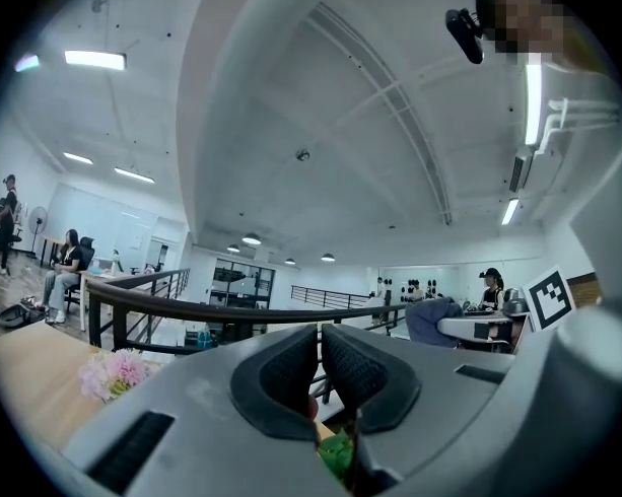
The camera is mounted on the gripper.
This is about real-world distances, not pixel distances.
Measured point to point, the spot at pixel (416, 141) and the spot at pixel (345, 221) are 3.17 metres apart.
In terms of distance to the camera, between the spot at pixel (338, 161) and the spot at pixel (232, 175) the larger belongs to the spot at pixel (232, 175).
Comparing how far the spot at pixel (246, 199) and the spot at pixel (343, 112) are from the camera, the nearer is the spot at pixel (343, 112).
Between the spot at pixel (416, 141) and the spot at pixel (444, 223), the more distant from the lens is the spot at pixel (444, 223).
The spot at pixel (338, 161) and the spot at pixel (232, 175) are 2.37 metres apart.
